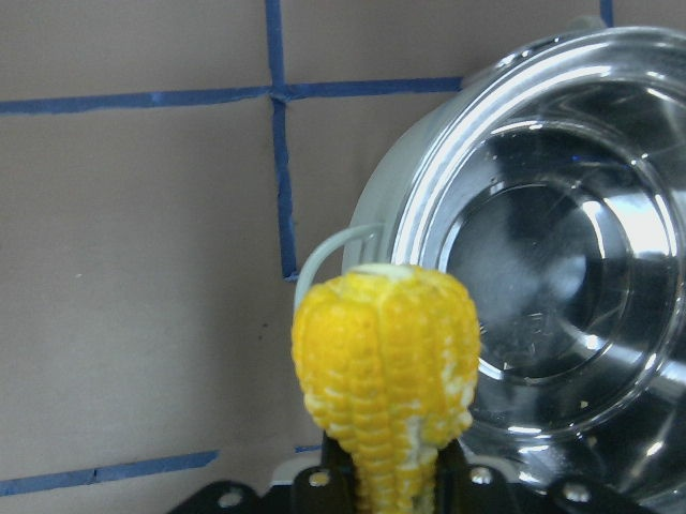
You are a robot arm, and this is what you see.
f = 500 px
Does the camera see pixel (207, 220) at a greater distance than pixel (448, 286)?
1: No 2: Yes
-> 2: Yes
If I'm looking through this camera, how far away is pixel (104, 311)?
1: 12.6 inches 2: 6.8 inches
-> 1: 12.6 inches
Estimate the distance between the camera and pixel (504, 230).
1: 12.8 inches 2: 6.2 inches
-> 1: 12.8 inches
